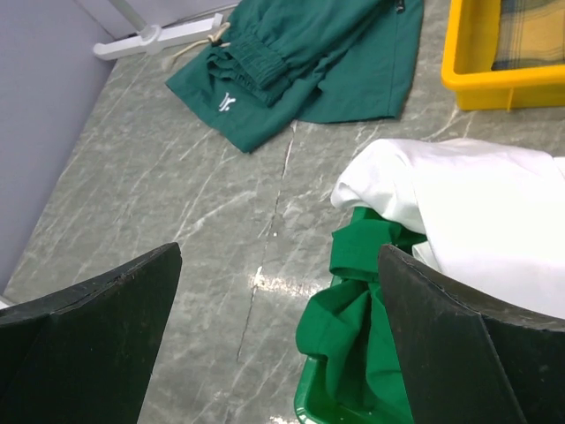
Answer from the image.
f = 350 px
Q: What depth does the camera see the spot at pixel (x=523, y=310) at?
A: 8.1 cm
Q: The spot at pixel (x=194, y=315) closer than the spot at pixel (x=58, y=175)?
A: yes
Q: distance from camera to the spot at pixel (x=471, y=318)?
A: 7.4 cm
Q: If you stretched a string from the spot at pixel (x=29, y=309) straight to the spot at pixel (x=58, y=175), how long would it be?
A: 78.5 cm
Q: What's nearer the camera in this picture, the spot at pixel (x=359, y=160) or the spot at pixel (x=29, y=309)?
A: the spot at pixel (x=29, y=309)
